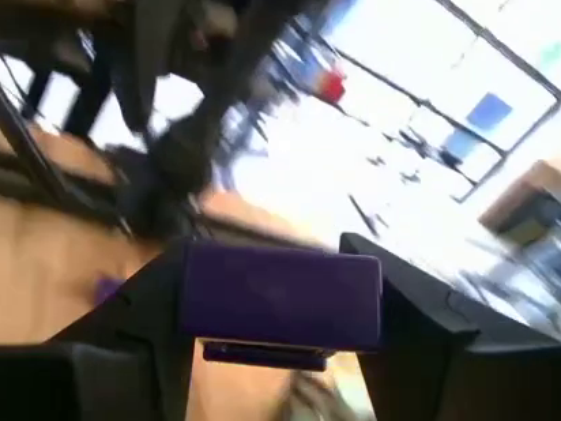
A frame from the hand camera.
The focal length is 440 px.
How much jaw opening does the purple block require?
Around 0.6 inches, I'd say.
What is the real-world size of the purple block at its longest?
That's around 1.3 inches.
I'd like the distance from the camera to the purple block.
It's about 2.9 inches away.
